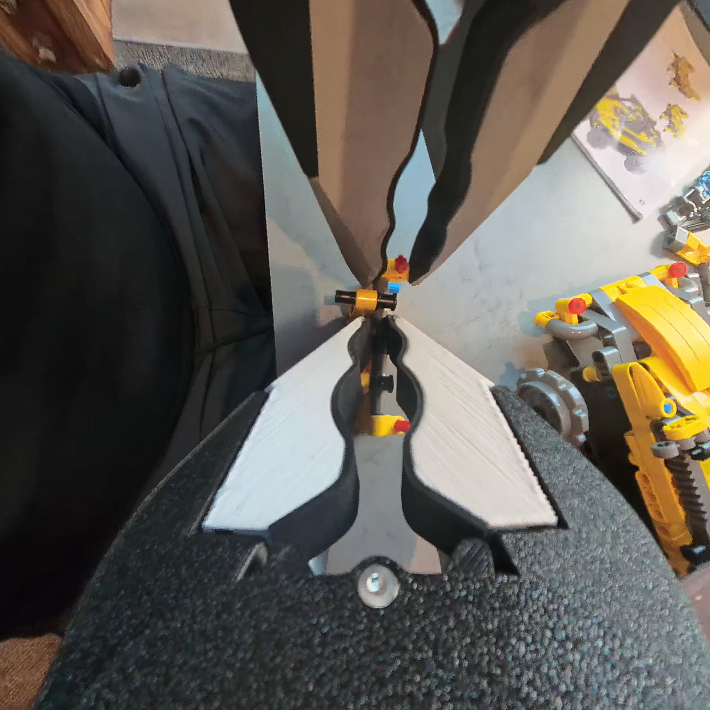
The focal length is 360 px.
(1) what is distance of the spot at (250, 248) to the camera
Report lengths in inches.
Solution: 11.1
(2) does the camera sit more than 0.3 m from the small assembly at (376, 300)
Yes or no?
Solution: No.
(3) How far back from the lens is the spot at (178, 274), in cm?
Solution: 24.0
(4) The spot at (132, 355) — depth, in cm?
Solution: 19.5
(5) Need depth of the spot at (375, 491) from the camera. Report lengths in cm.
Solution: 16.8
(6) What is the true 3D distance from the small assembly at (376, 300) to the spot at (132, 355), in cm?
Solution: 13.7
